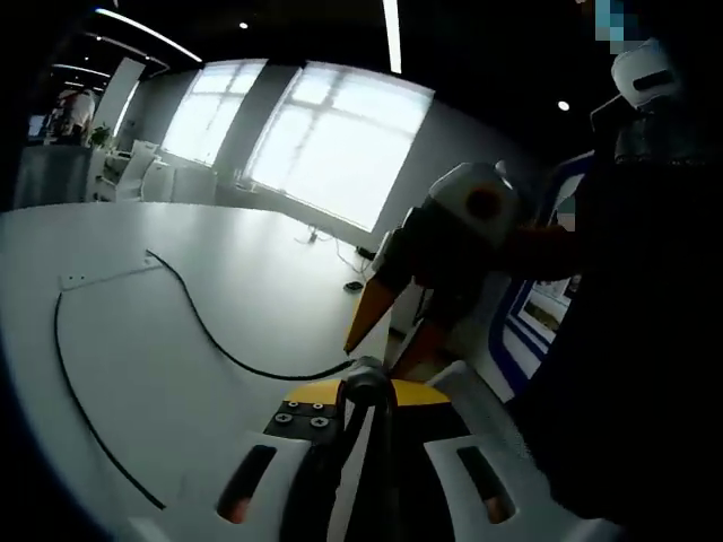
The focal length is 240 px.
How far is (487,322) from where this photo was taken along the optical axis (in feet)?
7.398

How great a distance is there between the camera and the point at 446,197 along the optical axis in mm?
170

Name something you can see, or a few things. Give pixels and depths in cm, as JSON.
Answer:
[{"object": "gland", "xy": [367, 381], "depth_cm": 10.2}]

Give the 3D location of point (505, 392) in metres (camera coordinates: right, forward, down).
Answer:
(1.110, 1.489, 0.944)

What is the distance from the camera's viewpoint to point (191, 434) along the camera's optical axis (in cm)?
17.2

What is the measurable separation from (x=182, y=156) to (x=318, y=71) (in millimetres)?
2639

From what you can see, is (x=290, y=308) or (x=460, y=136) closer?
(x=290, y=308)

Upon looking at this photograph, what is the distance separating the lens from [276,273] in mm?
744

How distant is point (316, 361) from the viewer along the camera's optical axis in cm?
43.0

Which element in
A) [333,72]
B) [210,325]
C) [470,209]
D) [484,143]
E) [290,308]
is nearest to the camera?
[470,209]

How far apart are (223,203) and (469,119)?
2.806m

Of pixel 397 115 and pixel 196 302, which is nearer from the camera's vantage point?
pixel 196 302

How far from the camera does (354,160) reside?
241.7 centimetres

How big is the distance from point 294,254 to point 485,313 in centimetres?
203.4

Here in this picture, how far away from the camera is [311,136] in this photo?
2.463 meters

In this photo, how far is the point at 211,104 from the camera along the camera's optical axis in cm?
261.0

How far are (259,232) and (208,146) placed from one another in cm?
300.7

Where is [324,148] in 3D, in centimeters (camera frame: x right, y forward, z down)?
(-47.1, 245.7, -143.9)
